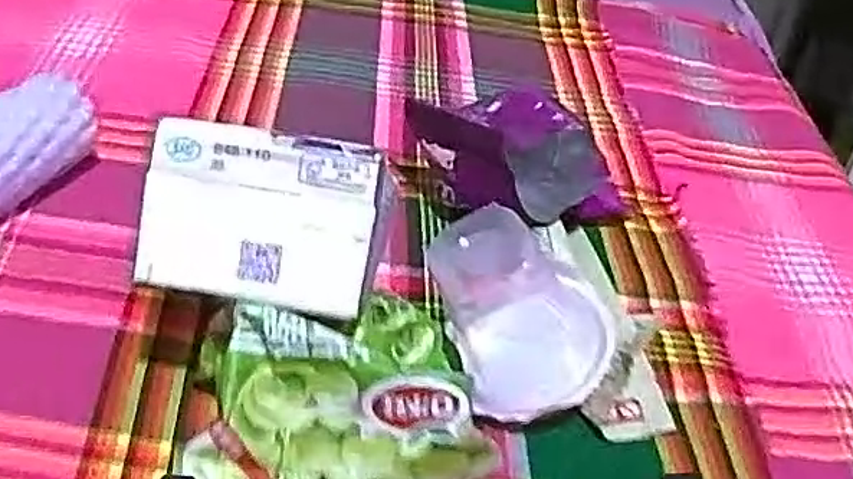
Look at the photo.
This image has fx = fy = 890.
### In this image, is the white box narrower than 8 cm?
Yep

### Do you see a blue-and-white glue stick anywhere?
Nope

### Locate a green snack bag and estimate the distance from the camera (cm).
(354,413), 17.9 cm

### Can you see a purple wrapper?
Yep

